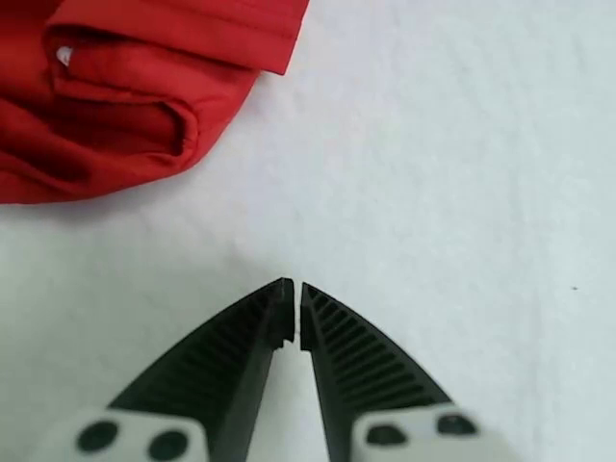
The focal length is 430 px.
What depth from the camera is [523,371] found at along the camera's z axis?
0.513 ft

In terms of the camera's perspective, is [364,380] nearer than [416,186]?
Yes

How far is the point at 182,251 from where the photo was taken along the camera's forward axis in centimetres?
15.9

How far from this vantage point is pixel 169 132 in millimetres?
140

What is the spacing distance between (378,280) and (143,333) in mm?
86

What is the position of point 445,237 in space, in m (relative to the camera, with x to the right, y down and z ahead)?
(0.047, 0.002, 0.163)

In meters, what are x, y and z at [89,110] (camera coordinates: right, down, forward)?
(-0.074, -0.039, 0.141)

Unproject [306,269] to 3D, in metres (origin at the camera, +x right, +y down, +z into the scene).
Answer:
(-0.004, 0.014, 0.160)

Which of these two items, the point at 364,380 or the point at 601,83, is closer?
the point at 364,380

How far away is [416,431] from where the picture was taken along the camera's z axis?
0.255ft

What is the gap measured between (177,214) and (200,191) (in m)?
0.012

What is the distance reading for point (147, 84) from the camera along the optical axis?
0.435ft

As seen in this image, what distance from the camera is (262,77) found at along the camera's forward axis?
0.548 feet

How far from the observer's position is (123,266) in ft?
0.517

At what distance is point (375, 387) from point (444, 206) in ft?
0.300

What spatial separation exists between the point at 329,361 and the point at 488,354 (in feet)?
0.273

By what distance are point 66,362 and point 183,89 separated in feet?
0.337

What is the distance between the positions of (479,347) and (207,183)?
11.7cm

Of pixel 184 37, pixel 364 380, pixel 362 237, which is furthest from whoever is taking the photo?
pixel 362 237

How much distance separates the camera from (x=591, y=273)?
0.161 metres

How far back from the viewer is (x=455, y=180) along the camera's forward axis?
0.165 m

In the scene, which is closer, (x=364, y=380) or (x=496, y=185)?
(x=364, y=380)

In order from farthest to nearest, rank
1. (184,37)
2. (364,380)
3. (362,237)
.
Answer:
(362,237) → (184,37) → (364,380)
